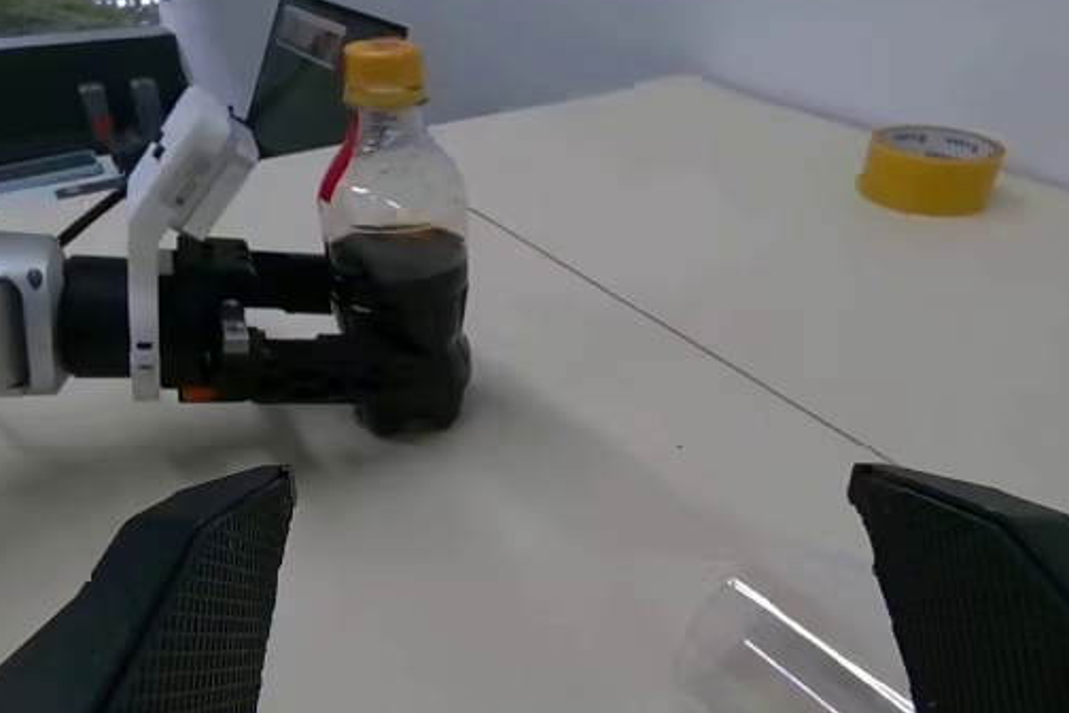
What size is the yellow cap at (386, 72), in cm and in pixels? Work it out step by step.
Actual size ≈ 2.8 cm
Opposite edges: (347, 75), (423, 71)
Size in pixels = sqrt((423 - 347)^2 + (75 - 71)^2) = 76 px
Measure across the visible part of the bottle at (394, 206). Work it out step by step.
Actual size ≈ 15.6 cm
Opposite edges: (392, 40), (397, 431)
Size in pixels = sqrt((397 - 392)^2 + (431 - 40)^2) = 391 px
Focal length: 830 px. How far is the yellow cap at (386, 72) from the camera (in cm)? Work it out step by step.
Depth = focal length * actual size / size in pixels = 830 * 2.8 / 76 = 30.6 cm
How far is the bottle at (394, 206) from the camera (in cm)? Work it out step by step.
Depth = focal length * actual size / size in pixels = 830 * 15.6 / 391 = 33.1 cm
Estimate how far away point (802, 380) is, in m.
0.401
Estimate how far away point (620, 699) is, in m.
0.255
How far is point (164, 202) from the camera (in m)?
0.291
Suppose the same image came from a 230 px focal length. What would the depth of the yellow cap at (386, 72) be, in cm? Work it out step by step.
Depth = focal length * actual size / size in pixels = 230 * 2.8 / 76 = 8.5 cm
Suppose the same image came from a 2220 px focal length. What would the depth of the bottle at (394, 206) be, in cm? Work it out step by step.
Depth = focal length * actual size / size in pixels = 2220 * 15.6 / 391 = 88.6 cm
